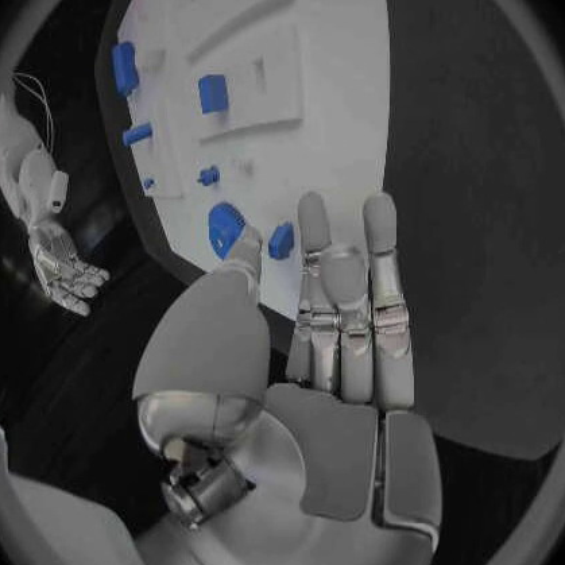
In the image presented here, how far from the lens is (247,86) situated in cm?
9.6

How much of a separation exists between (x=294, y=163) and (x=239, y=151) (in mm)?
52

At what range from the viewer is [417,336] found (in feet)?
0.441

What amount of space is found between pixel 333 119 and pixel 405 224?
70mm

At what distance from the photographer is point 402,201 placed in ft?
0.319

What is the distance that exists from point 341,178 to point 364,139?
2.5 centimetres

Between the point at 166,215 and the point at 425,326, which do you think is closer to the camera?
the point at 425,326

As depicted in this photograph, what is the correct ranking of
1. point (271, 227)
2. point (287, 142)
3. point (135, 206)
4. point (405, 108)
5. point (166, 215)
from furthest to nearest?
1. point (135, 206)
2. point (166, 215)
3. point (271, 227)
4. point (287, 142)
5. point (405, 108)

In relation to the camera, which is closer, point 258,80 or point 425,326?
point 258,80

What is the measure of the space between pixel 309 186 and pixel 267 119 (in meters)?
0.047

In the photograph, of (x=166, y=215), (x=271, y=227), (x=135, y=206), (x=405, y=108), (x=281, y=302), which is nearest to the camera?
(x=405, y=108)

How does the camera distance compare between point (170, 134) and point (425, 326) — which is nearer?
point (425, 326)

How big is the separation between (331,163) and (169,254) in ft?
1.403

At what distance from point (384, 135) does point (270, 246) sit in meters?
0.097

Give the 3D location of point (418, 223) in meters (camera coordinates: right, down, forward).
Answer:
(0.088, -0.030, 0.097)

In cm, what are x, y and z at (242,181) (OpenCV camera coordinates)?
(-3.6, -7.2, 15.2)

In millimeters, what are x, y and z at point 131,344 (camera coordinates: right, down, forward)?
(-697, 231, 657)

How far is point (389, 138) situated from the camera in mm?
83

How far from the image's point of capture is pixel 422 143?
74mm

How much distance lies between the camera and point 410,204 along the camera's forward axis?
0.095 metres

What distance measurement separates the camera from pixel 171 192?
0.216 metres

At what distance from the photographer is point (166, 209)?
0.275m

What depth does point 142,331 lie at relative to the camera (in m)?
0.711
